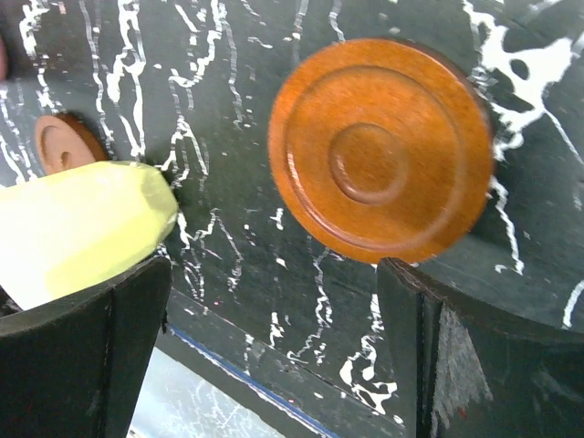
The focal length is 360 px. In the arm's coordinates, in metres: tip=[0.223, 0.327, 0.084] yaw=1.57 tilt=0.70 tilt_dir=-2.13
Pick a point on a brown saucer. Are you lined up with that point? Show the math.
Brown saucer: at (380, 131)
Spot straight below the gripper: (338, 209)
Gap right in the picture ≈ 0.017 m
Gap up in the picture ≈ 0.044 m
Picture right, in the arm's axes = (cos(yaw), sin(yaw)) = (cos(1.57), sin(1.57)) = (0.001, 1.000)
Picture up, in the arm's axes = (-sin(yaw), cos(yaw)) = (-1.000, 0.001)
Move = gap right × picture right + gap up × picture up = 0.017 × (0.001, 1.000) + 0.044 × (-1.000, 0.001) = (-0.044, 0.017) m
Target = tip + move = (0.223, 0.327) + (-0.044, 0.017) = (0.179, 0.344) m
Distance to move = √((-0.044)² + 0.017²) = 0.047 m
Lined up (within 0.02 m)? 0.047 ≥ 0.02, so no
